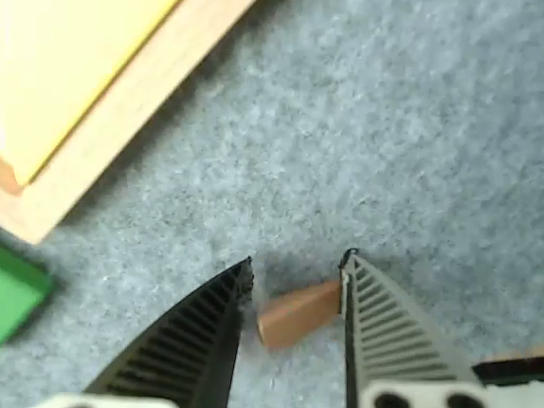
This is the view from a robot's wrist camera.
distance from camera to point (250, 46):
4 in
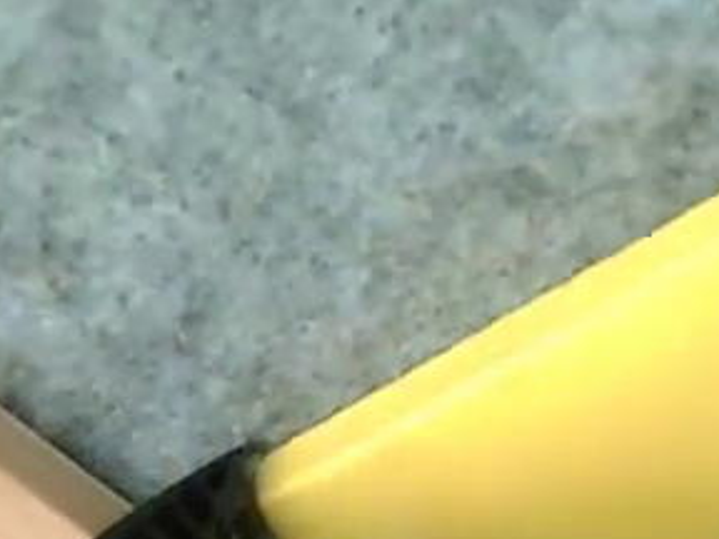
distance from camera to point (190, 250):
4 in
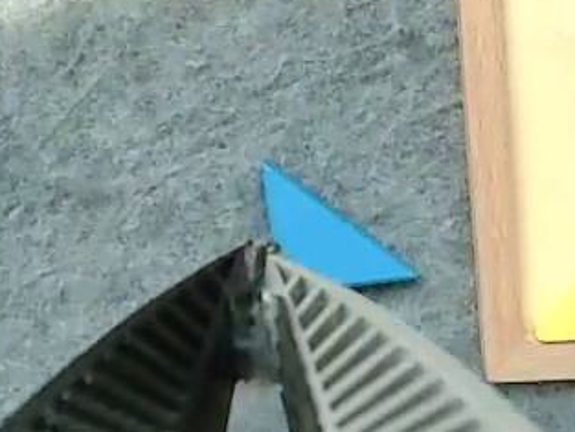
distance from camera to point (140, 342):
4 in
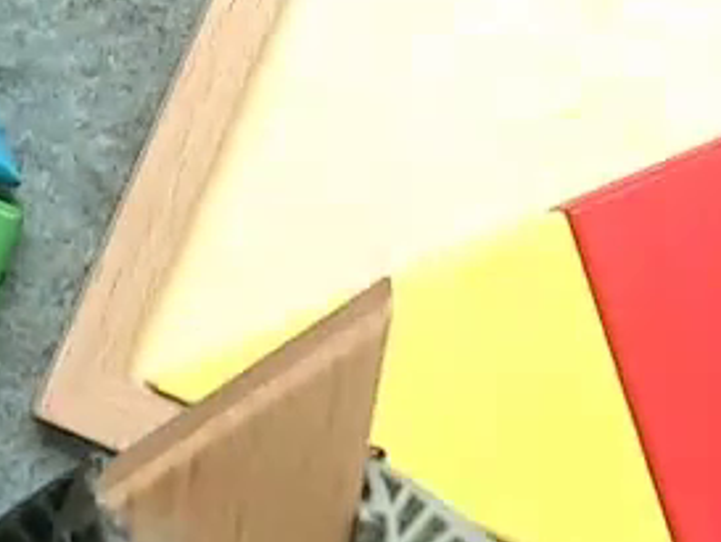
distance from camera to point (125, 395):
7 in
